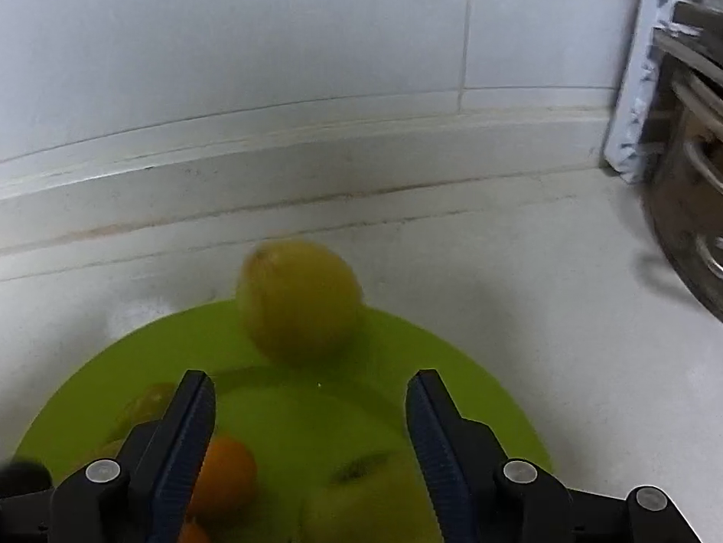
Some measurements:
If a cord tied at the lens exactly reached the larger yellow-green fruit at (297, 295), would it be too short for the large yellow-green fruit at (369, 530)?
no
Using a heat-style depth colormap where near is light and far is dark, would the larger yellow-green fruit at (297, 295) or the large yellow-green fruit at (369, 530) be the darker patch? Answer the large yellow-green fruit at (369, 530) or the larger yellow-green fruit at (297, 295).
the larger yellow-green fruit
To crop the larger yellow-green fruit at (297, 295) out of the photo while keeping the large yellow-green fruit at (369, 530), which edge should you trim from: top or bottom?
top
